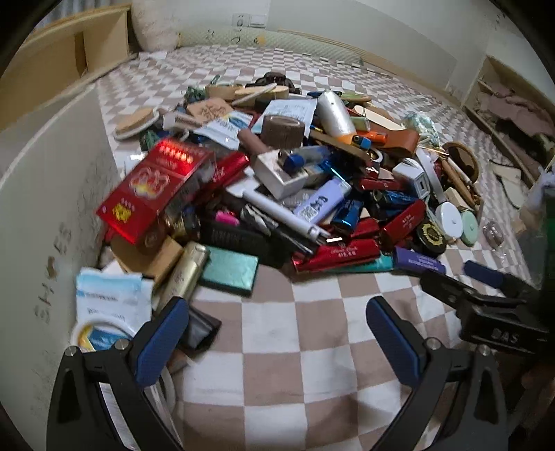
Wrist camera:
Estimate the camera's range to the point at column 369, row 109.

It's about 0.324 meters away.

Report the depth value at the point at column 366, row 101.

Looks like 0.322 meters.

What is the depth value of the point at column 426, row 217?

Approximately 0.207 meters.

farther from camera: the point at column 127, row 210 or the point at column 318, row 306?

The point at column 318, row 306 lies farther out.

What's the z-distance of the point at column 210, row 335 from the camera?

I'd estimate 0.131 meters.

